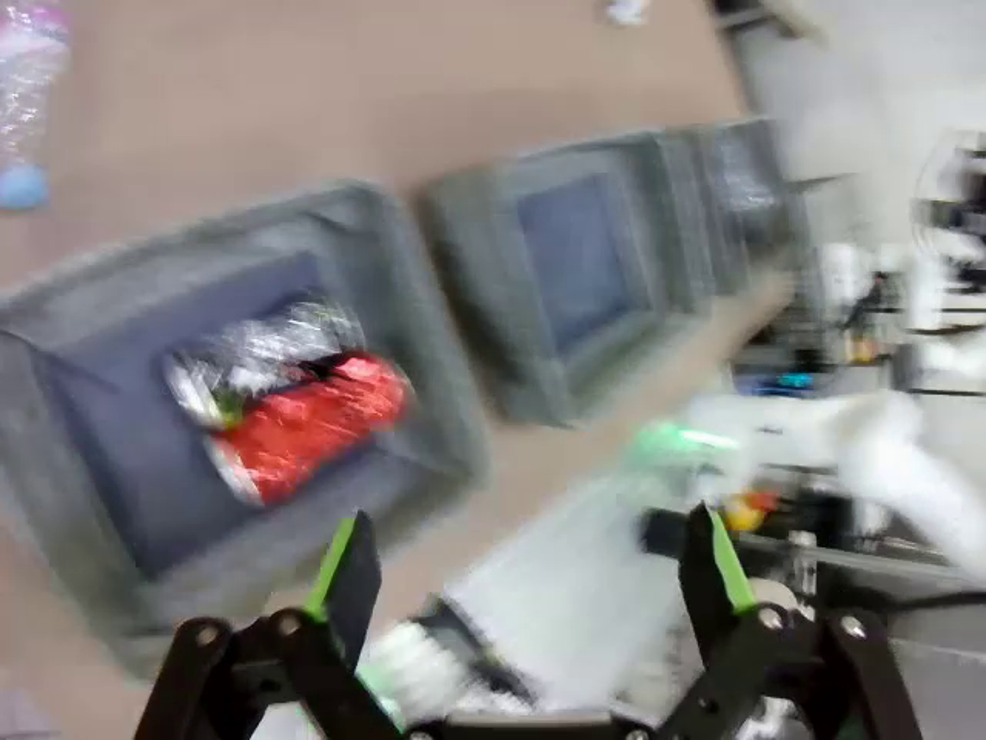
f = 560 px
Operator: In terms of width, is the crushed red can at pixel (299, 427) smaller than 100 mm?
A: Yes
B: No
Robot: A
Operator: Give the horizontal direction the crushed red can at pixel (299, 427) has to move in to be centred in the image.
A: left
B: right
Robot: B
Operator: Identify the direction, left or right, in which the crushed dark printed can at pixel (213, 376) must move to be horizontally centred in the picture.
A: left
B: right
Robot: B
